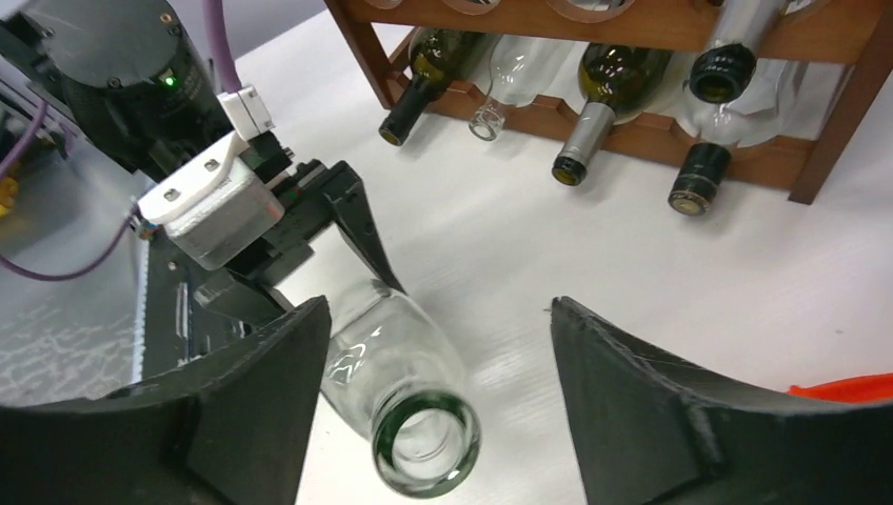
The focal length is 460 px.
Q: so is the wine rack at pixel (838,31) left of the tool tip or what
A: No
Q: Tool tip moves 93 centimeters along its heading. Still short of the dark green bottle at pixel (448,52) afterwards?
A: No
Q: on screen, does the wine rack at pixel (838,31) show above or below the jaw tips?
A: Above
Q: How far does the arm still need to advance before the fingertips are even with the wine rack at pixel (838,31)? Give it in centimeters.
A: About 16 centimeters
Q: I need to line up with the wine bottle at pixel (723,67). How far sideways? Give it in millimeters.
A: Right 145 millimeters
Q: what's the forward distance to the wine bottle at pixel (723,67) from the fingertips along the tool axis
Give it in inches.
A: About 5 inches
